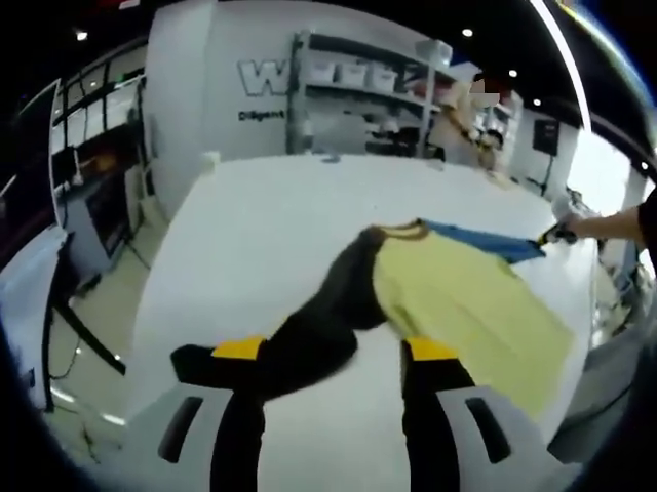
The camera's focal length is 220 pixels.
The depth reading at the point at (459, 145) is 4.4 feet.
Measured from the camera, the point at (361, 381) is 0.6 feet away.
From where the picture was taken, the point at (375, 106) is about 8.1 feet away.
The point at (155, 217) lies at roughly 6.2 feet from the camera.
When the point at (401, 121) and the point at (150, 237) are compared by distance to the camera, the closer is the point at (150, 237).
